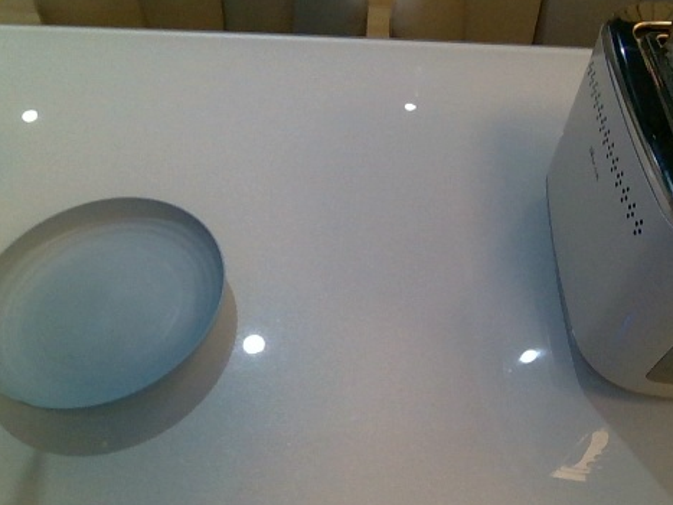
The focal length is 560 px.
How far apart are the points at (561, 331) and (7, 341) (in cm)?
44.6
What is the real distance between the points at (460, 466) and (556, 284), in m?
0.176
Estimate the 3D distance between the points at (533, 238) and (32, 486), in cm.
45.3
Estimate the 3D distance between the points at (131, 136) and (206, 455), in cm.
39.0
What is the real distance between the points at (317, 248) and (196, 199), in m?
0.140
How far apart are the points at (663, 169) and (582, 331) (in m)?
0.156
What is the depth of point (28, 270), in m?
0.489
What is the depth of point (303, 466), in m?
0.406
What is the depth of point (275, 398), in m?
0.438
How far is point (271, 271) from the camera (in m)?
0.493
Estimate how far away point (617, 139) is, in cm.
36.7
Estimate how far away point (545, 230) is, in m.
0.500
